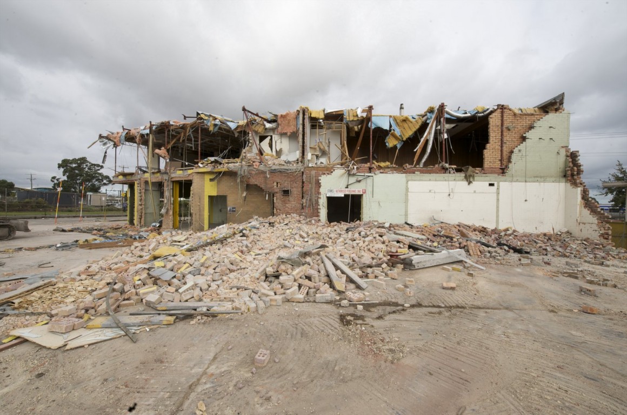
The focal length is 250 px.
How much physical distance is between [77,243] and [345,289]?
41.0 ft

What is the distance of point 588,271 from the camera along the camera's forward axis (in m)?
7.14

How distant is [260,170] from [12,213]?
25425 mm

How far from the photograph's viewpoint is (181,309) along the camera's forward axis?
14.5 ft

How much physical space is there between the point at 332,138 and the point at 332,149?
24.6 inches

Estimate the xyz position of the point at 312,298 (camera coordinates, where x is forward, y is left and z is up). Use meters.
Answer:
(5.06, 0.02, -1.85)

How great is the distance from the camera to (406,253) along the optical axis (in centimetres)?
775

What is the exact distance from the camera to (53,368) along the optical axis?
303 cm

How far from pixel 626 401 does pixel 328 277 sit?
4.34 meters

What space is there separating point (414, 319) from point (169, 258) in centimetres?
606

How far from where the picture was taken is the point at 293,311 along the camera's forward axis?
14.9 feet

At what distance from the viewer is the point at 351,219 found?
14.9 m

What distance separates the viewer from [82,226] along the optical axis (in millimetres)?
17844

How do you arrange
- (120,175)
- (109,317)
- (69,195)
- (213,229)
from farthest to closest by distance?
(69,195), (120,175), (213,229), (109,317)

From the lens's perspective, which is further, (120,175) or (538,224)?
(120,175)

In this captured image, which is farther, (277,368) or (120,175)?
(120,175)

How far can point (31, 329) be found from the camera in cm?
377

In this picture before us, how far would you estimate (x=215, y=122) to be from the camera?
14.5 m

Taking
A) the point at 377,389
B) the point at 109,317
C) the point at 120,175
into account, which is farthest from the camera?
the point at 120,175

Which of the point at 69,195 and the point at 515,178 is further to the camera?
the point at 69,195

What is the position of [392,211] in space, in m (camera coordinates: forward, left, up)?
(12.87, -4.08, -0.22)

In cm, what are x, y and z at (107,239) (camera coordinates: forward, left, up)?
(1195, 986, -155)

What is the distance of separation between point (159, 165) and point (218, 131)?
6346 millimetres
